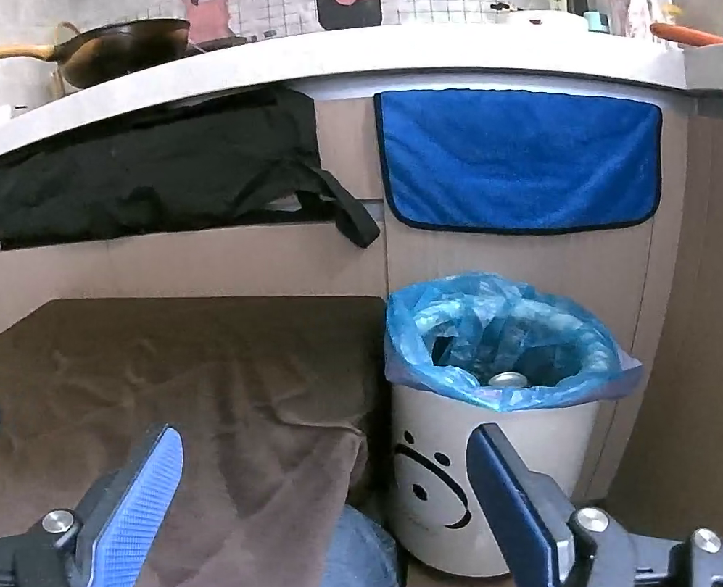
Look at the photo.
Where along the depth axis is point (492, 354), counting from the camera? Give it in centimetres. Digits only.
53.0
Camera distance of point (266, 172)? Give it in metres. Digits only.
0.540
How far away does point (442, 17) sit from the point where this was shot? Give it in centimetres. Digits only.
90.9
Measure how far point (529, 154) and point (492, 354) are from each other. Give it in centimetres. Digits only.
24.4
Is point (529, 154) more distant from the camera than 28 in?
No
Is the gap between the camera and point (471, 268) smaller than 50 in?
Yes
